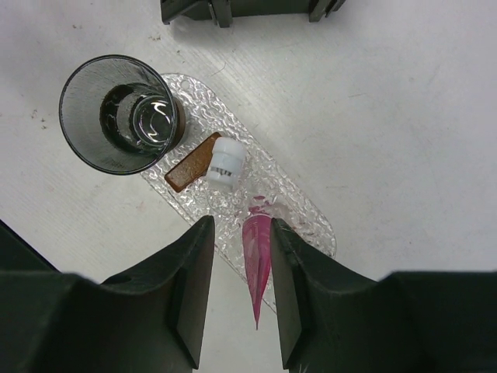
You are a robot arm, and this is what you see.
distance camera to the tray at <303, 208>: 0.339 metres
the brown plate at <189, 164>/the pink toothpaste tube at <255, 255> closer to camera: the pink toothpaste tube
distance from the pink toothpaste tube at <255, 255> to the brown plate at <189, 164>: 0.095 metres
